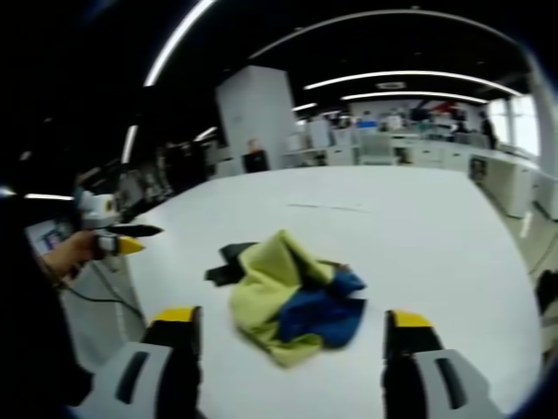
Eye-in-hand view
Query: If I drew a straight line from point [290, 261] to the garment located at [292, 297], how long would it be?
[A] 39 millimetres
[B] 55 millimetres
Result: [B] 55 millimetres
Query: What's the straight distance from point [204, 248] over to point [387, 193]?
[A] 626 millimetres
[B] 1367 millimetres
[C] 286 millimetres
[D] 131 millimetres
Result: [A] 626 millimetres
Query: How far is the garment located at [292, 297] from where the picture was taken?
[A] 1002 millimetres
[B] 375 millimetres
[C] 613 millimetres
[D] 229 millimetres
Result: [D] 229 millimetres
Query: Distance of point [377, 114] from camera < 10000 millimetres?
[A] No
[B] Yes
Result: [B] Yes
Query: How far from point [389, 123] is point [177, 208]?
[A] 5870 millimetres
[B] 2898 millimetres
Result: [A] 5870 millimetres
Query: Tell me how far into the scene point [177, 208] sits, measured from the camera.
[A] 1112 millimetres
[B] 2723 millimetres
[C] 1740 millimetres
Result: [A] 1112 millimetres
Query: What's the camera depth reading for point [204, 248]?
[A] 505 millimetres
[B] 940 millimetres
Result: [A] 505 millimetres
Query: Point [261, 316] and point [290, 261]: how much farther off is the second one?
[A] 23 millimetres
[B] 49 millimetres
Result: [B] 49 millimetres
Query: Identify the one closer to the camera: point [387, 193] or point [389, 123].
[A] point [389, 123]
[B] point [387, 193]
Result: [B] point [387, 193]
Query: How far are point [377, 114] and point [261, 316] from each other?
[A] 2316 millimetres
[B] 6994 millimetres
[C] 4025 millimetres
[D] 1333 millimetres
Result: [B] 6994 millimetres
